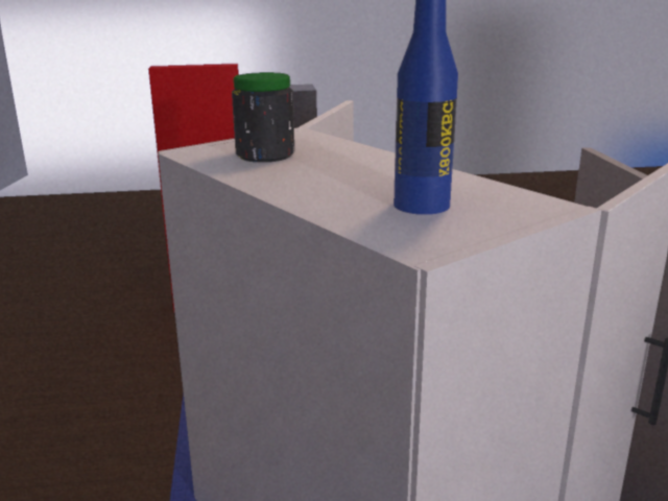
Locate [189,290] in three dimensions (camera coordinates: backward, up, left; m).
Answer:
(-0.983, -0.058, 0.210)

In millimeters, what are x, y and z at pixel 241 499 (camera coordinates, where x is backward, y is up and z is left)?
(-1014, -371, 138)

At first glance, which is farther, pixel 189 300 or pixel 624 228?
pixel 189 300

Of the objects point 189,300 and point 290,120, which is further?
point 189,300

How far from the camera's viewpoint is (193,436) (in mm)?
1117

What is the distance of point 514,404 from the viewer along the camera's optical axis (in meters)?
0.722

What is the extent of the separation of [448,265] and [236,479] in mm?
590

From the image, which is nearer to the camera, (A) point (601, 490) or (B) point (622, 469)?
(A) point (601, 490)

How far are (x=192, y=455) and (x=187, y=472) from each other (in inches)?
4.97

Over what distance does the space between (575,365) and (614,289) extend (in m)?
0.100

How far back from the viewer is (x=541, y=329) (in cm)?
71.0

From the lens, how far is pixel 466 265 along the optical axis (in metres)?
0.600

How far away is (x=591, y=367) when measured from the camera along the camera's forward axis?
0.802m

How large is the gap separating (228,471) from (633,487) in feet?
2.763

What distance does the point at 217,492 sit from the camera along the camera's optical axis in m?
1.089

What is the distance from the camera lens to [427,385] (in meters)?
0.618

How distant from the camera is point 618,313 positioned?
83.2 centimetres
